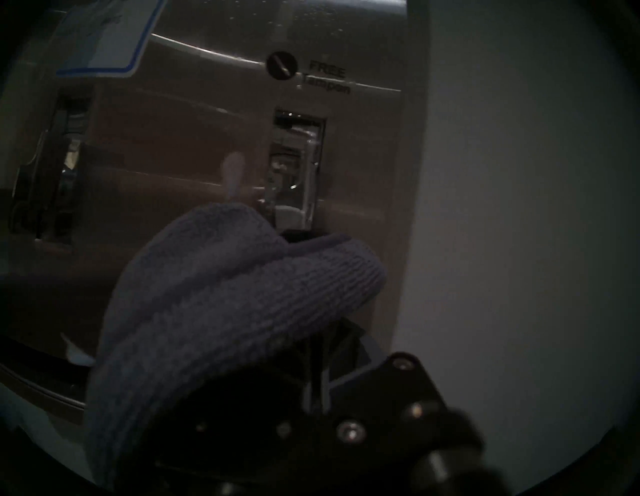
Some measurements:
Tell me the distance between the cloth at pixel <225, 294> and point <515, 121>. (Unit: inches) Straight line: 12.4 in.
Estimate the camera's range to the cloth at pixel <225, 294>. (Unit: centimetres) Roughly 6.3 cm from the viewpoint.
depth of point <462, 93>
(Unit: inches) 7.9 in.
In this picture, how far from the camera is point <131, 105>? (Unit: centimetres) Maybe 10.1 cm.
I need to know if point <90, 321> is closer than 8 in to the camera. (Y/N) Y
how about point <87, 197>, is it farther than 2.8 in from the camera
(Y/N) Y
